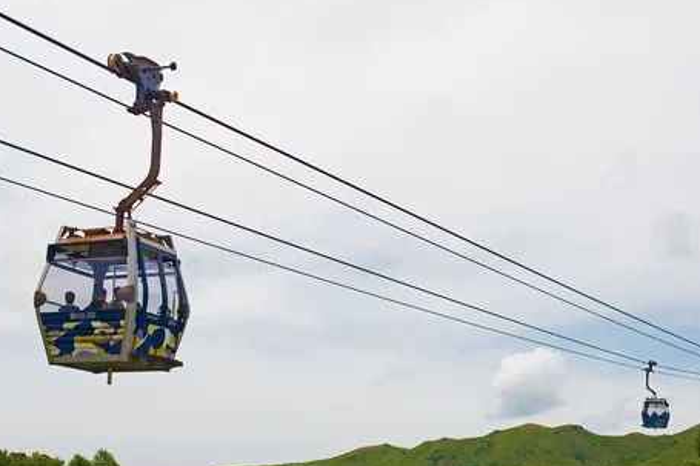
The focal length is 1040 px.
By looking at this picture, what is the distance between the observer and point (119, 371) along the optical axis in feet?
57.5

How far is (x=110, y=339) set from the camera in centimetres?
1671

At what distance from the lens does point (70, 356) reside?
666 inches

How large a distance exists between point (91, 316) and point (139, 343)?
2.98 feet

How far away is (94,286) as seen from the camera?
1716cm

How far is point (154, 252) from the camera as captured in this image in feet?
57.8

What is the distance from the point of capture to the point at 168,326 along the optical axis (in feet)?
57.8

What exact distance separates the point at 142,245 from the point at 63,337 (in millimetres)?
2002

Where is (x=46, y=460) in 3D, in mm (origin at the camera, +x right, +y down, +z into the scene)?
(-22475, 16890, 75975)

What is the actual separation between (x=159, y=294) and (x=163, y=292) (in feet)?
0.59

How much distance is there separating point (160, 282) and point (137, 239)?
913mm

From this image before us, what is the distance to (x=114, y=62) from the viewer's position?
16.7 metres

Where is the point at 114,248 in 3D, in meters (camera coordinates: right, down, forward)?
(-3.91, 0.26, 17.12)

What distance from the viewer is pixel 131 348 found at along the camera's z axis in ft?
54.8

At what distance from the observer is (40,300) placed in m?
17.3

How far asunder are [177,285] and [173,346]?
1.13m

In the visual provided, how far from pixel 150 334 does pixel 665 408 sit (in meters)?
35.6

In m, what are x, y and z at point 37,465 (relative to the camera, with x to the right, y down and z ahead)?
(-22.82, 16.98, 74.84)
